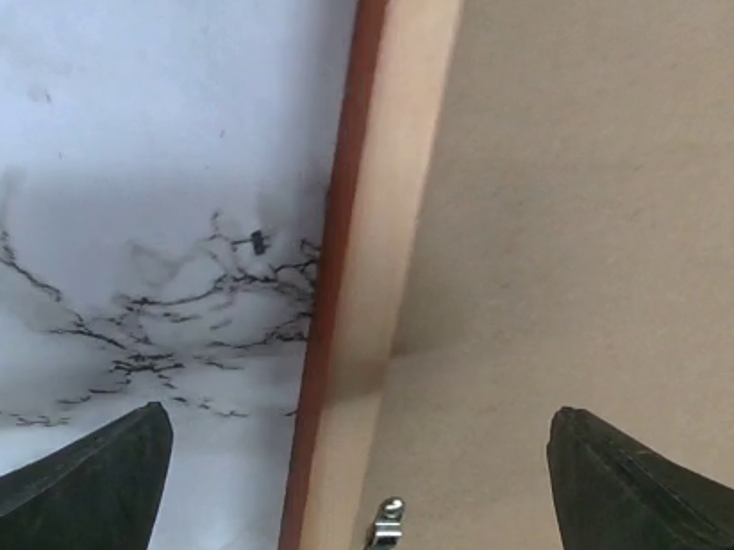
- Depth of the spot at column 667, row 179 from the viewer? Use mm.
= 177
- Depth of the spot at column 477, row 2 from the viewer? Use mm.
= 146
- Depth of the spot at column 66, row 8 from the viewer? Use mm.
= 131
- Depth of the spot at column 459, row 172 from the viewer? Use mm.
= 159
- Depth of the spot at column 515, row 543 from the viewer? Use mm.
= 213
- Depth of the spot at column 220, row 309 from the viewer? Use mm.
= 161
